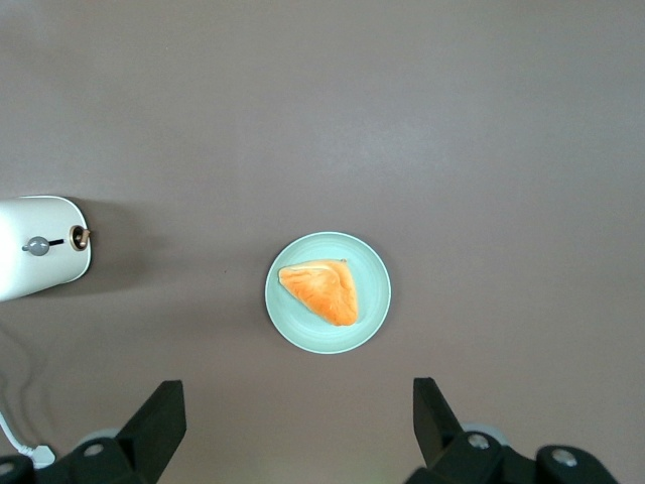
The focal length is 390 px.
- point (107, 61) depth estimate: 582 mm
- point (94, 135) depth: 595 mm
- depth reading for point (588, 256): 643 mm
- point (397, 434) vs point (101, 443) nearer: Point (101, 443)
